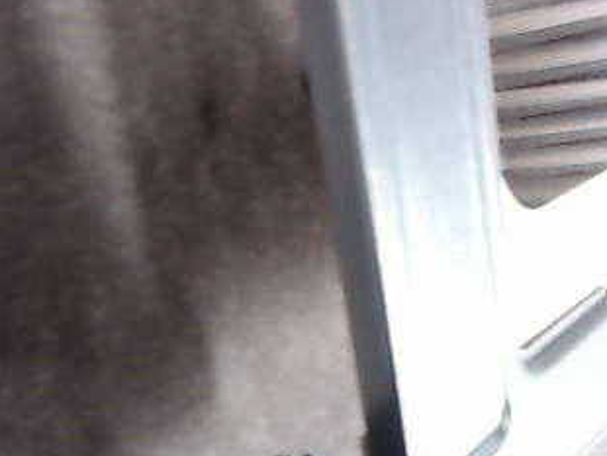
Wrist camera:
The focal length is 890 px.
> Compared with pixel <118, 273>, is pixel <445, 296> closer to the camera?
yes
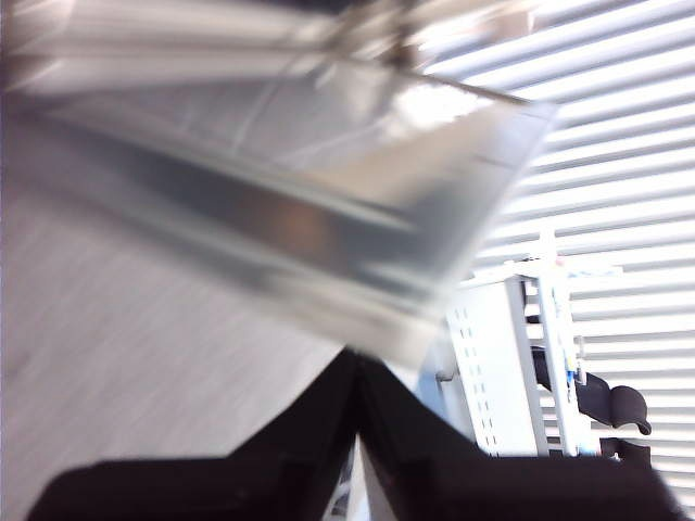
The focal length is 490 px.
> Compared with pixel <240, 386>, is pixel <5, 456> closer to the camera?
yes
